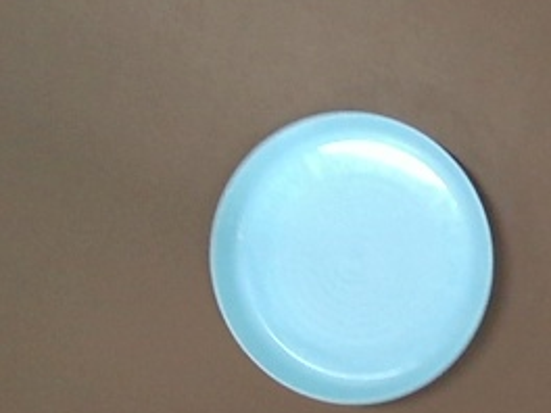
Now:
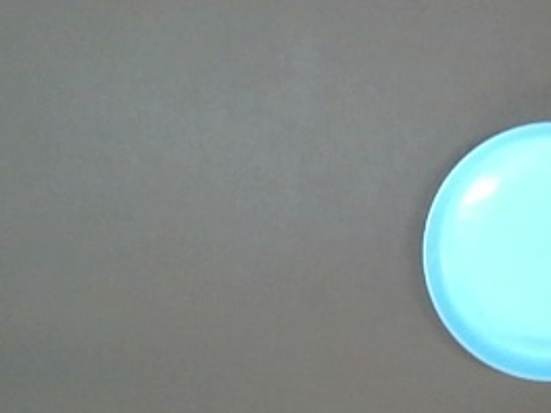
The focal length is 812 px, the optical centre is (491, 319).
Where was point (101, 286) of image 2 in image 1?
out of view
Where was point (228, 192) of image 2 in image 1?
[52, 71]
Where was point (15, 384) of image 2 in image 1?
out of view
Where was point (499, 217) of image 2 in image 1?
[314, 202]
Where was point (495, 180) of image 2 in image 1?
[322, 161]
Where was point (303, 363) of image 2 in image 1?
[69, 279]
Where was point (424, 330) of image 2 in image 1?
[201, 291]
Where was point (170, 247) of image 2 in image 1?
out of view
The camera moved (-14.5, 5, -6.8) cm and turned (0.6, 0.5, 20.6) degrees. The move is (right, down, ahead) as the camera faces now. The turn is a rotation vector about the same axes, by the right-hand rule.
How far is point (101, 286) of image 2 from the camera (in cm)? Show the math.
Same point in image 1: out of view, so can't triangulate
Estimated depth ≈ 63.2 cm
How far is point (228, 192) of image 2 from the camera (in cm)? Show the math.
Same point in image 1: (52, 71)
Lens distortion: small
Without the rotation = (52, 71) rotated by (-0.6, -0.5, -20.6) degrees = (-14, 251)
Parallax in x = -14 - 228 = -242 px
Pixels from centre = -14 - 491 = -505 px
Depth = (focal length · move right - pixels from centre · move ahead) / parallax = (812 · (-14.5) - (-505) · (-6.8)) / (-242) = (-11774 - 3434) / (-242) = -15208 / (-242) = 62.8 cm
